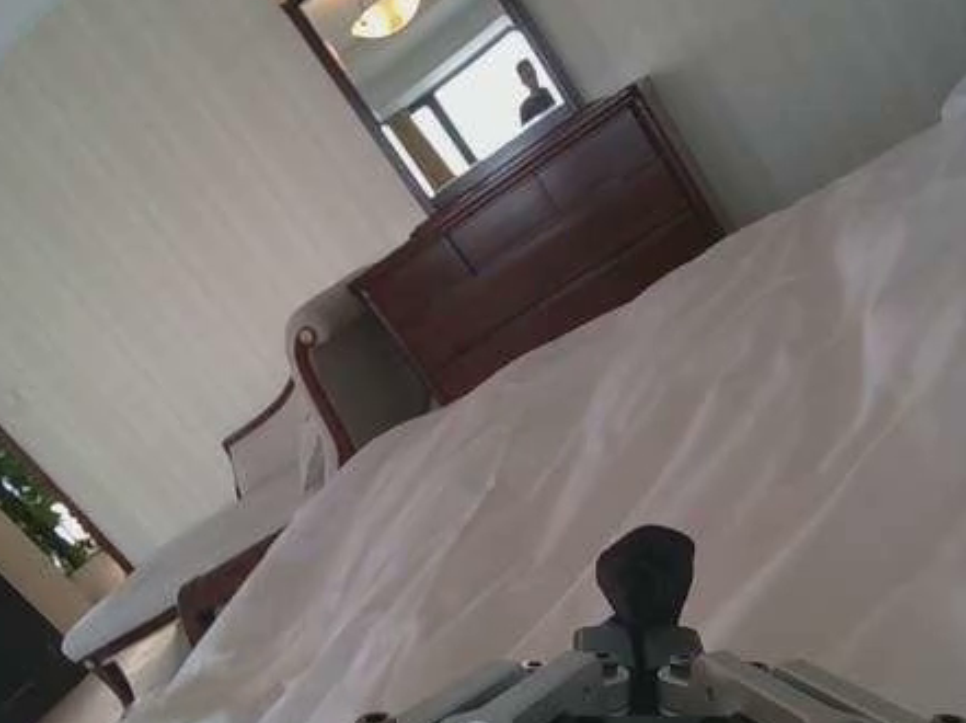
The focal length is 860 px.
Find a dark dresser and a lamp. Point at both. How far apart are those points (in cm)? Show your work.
Dark dresser: pixel (596, 209), depth ≈ 265.5 cm
Lamp: pixel (388, 12), depth ≈ 289.0 cm
Offset across the image ≈ 102.3 cm
Depth offset = 289.0 − 265.5 = 23.5 cm
Distance = √(offset across the image² + depth offset²) = √(102.3² + 23.5²) = 105.0 cm
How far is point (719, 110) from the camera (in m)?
2.93
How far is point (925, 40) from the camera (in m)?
2.75
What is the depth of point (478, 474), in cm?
88.7
